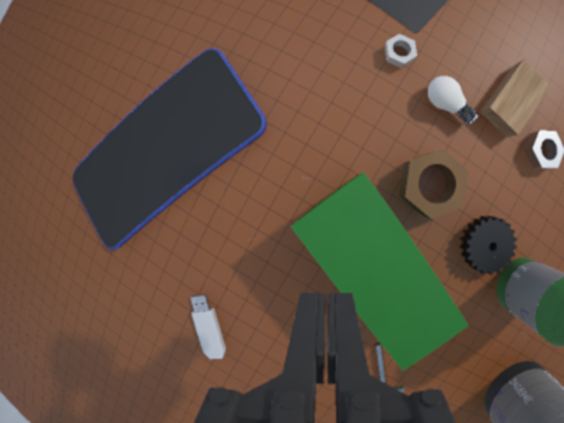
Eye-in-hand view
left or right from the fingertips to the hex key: right
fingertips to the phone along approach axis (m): 0.125
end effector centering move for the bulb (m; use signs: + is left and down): (-0.078, -0.068)
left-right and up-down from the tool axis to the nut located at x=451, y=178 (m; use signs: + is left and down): (-0.080, -0.018)
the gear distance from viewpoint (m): 0.204
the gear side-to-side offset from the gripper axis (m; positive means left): -0.102
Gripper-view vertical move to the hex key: down
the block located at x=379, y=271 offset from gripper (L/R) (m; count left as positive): -0.027
